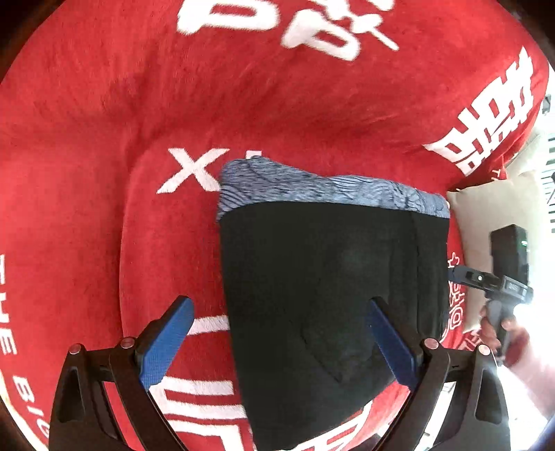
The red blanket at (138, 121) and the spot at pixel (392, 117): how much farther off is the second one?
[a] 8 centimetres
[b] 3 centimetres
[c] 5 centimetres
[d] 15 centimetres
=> [c] 5 centimetres
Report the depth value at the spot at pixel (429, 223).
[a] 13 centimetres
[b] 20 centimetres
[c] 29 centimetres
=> [b] 20 centimetres
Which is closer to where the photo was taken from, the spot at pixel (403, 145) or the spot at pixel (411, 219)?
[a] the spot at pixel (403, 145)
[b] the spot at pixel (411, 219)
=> [b] the spot at pixel (411, 219)
